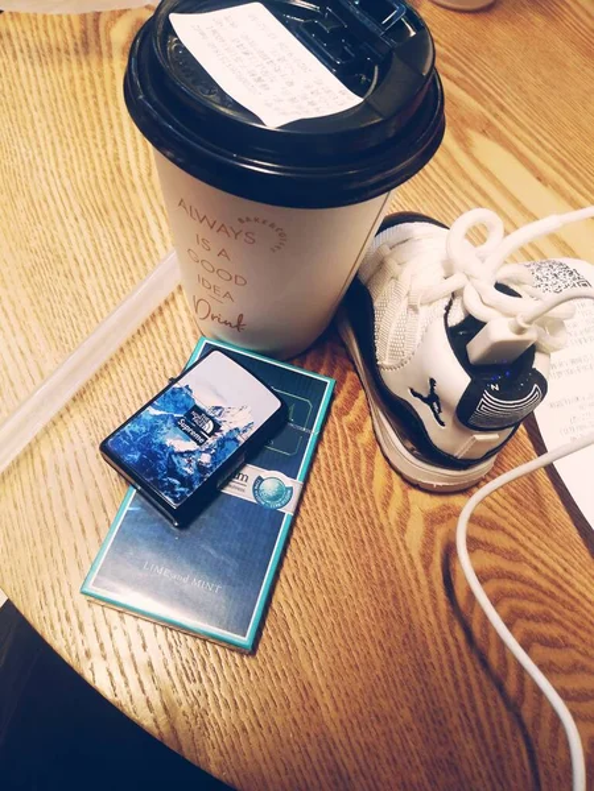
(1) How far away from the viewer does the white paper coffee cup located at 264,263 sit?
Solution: around 28 cm
